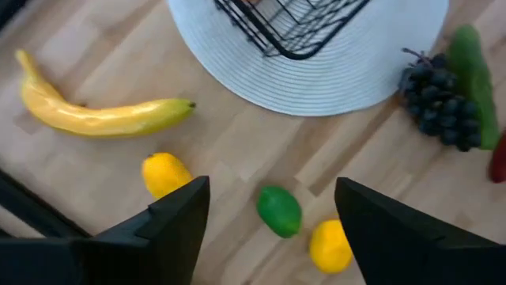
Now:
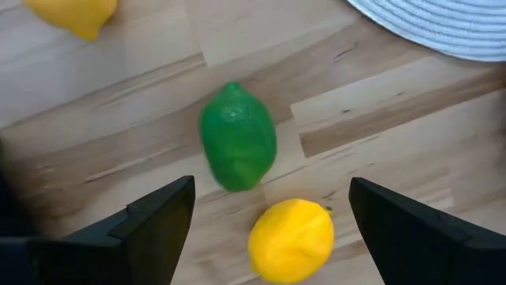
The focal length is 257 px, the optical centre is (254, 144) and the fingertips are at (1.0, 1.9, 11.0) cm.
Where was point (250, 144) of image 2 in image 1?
[288, 213]
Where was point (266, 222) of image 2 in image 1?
[314, 241]
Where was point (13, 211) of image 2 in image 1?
out of view
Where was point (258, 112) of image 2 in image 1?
[284, 196]
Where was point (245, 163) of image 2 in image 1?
[290, 223]
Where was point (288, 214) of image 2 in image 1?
[324, 232]
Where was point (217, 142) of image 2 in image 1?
[271, 218]
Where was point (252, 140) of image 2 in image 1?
[287, 211]
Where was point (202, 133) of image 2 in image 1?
[260, 214]
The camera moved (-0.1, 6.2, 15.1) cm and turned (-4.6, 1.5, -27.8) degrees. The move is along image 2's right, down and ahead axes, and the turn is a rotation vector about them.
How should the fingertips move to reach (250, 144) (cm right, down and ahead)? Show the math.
Same point in image 1: (288, 213)
Lens distortion: small
With the camera's turn undone = (288, 213) rotated by (4.6, -1.5, 27.8) degrees = (250, 198)
Disparity in y = 198 - 144 = 54 px
Pixels from centre = 198 - 144 = 54 px
Depth = (focal length * move down - pixels from centre * move ahead) / disparity = (257 * 6.2 - 54 * 15.1) / 54 = (1593.4 - 815.4) / 54 = 778 / 54 = 14.4 cm
Right of the camera = (x - centre x) * depth / focal length = (250 - 254) * 14.4 / 257 = -0.2 cm
Down from the camera = (y - centre y) * depth / focal length = (144 - 144) * 14.4 / 257 = 0.0 cm
Offset = (right, down, depth) - fingertips = (-0.2, 0.0, 14.4) - (1.0, 1.9, 11.0) = (-1.2, -1.9, 3.4) cm
If I closed now, would that point be between the fingertips? no
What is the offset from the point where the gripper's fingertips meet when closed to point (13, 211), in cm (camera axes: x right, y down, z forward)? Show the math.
Same point in image 1: out of view, so can't triangulate
Depth by eye: about 18.1 cm
Right of the camera: about -17.2 cm
Down from the camera: about 4.8 cm
Offset = (right, down, depth) - fingertips = (-17.2, 4.8, 18.1) - (1.0, 1.9, 11.0) = (-18.2, 2.9, 7.1) cm
If I closed now, would that point be between the fingertips? no
